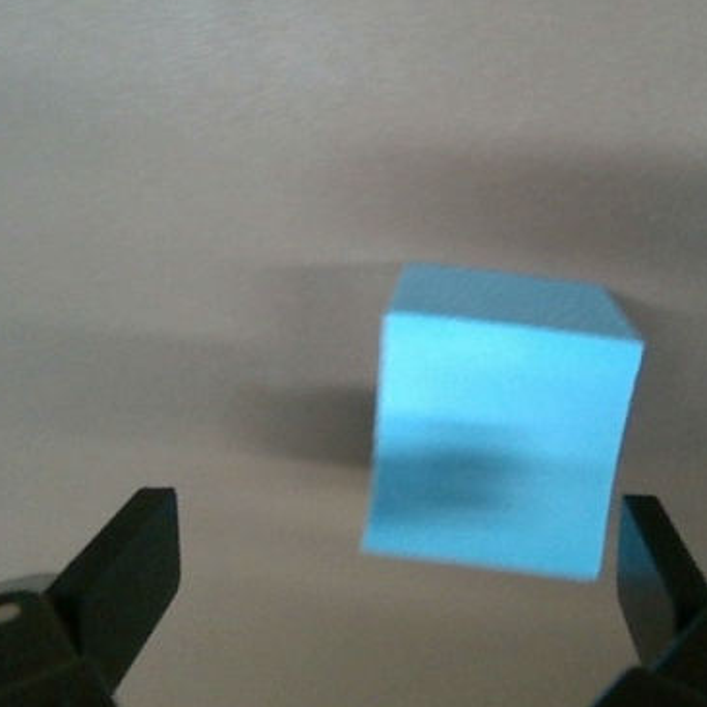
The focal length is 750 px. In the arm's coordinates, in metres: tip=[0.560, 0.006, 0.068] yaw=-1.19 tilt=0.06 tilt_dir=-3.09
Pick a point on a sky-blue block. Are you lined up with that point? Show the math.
Sky-blue block: at (507, 367)
Spot straight below the gripper: (401, 525)
Offset right in the image ≈ 0.024 m
Offset up in the image ≈ 0.038 m
Image right, in the arm's axes = (cos(yaw), sin(yaw)) = (cos(-1.19), sin(-1.19)) = (0.372, -0.928)
Image up, in the arm's axes = (-sin(yaw), cos(yaw)) = (0.928, 0.372)
Move = offset right × image right + offset up × image up = 0.024 × (0.372, -0.928) + 0.038 × (0.928, 0.372) = (0.044, -0.008) m
New position = tip + move = (0.560, 0.006) + (0.044, -0.008) = (0.604, -0.002) m
Distance to move = √(0.044² + (-0.008)²) = 0.045 m
Lined up (within 0.02 m)? 0.045 ≥ 0.02, so no
